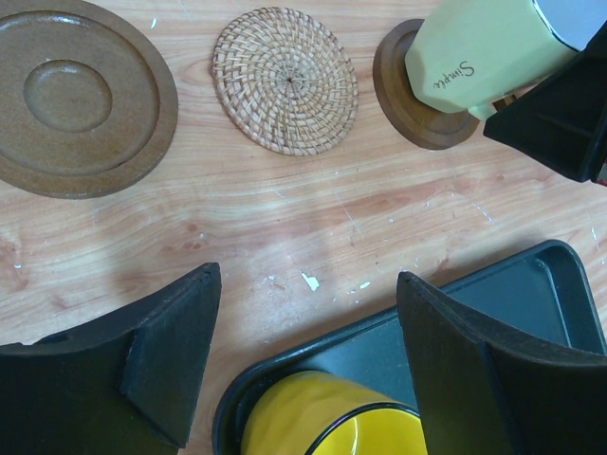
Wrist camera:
The yellow cup at (315, 412) — depth? A rough figure will do. Reply in plain English.
Maybe 17 cm.

